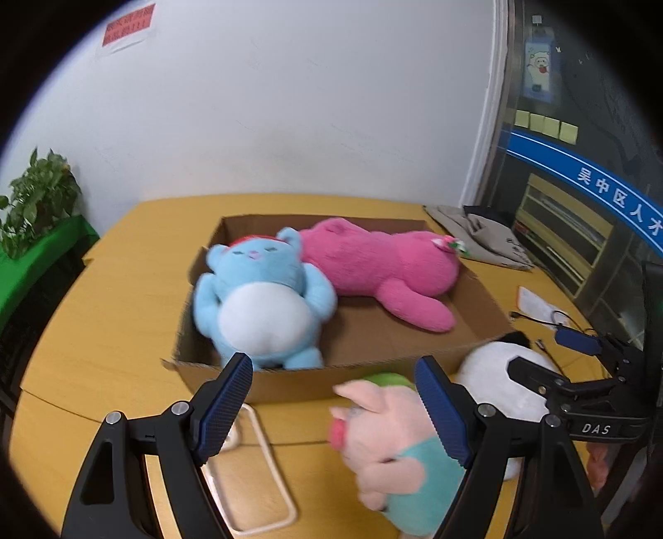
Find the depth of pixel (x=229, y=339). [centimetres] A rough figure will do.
About 25 cm.

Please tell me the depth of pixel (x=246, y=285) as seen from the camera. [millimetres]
About 268 mm.

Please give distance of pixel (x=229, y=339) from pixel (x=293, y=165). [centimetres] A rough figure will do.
About 70 cm.

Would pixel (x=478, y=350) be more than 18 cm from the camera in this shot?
Yes.

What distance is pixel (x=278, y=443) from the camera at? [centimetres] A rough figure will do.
About 24 cm.

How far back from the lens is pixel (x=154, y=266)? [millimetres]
About 440 mm.

